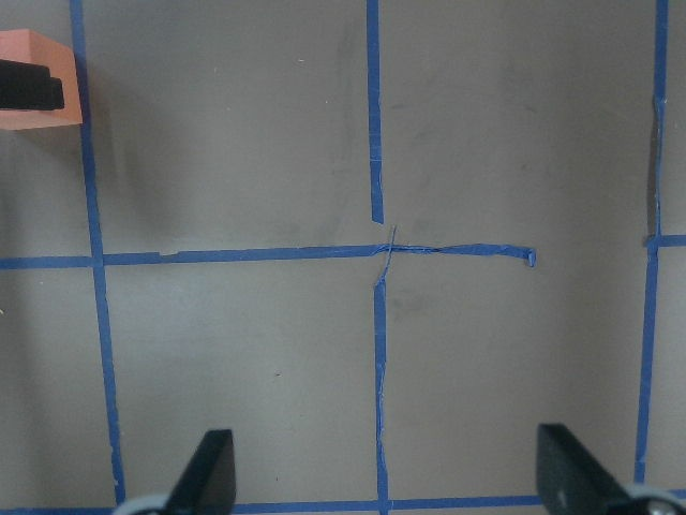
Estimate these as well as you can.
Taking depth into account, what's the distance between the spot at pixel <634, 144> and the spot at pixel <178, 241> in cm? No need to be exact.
~40 cm

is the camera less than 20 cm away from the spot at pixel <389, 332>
No.

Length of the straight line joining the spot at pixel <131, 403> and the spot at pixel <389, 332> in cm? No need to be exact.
approx 24 cm

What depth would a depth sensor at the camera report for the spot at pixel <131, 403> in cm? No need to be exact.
Roughly 45 cm.

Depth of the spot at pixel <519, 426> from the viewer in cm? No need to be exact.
45 cm from the camera.

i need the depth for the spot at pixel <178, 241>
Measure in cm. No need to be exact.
Depth: 43 cm.

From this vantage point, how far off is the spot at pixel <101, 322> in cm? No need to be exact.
Estimated at 44 cm.

